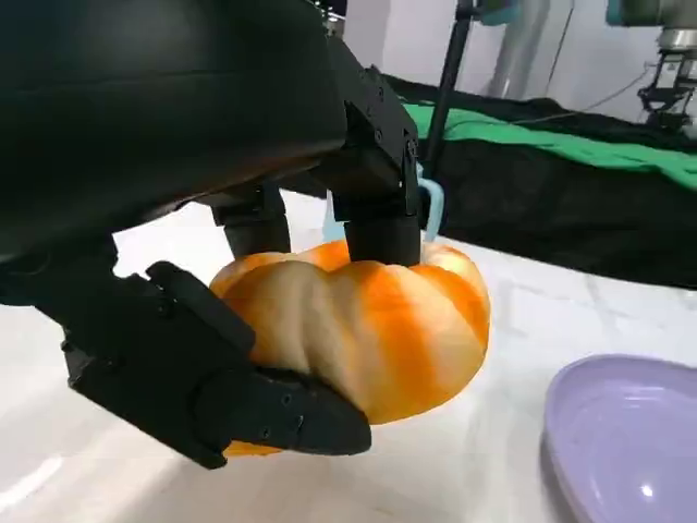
<question>Check which of the spot at pixel <69, 485> and the spot at pixel <393, 32> is farther from the camera.</question>
<answer>spot at pixel <393, 32></answer>
<question>camera to the spot at pixel <174, 241> longer than camera to the spot at pixel <619, 53>? (Y/N)</question>
<answer>N.</answer>
<question>What's the z-distance of the spot at pixel <555, 122> from the camera in metres?</question>
<answer>0.93</answer>
<question>What's the camera's distance to the spot at pixel <513, 496> in metres?</question>
<answer>0.19</answer>
<question>How far does the camera sit from the spot at pixel <503, 228> in metres?</question>
<answer>0.73</answer>
<question>The spot at pixel <619, 53> and the spot at pixel <69, 485>: distance in metres?</question>
<answer>2.22</answer>
